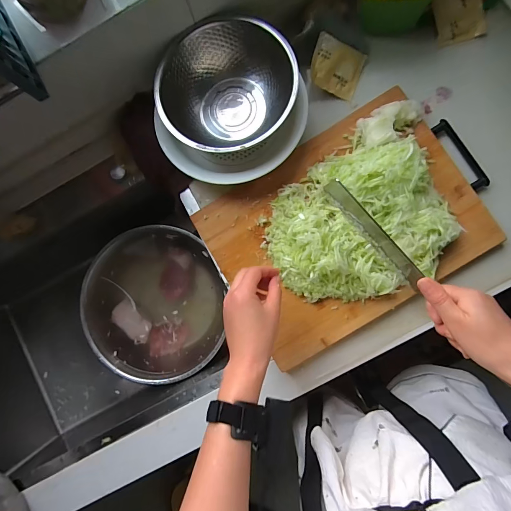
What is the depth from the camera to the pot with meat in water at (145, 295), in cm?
69.0
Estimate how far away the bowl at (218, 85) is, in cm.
50.1
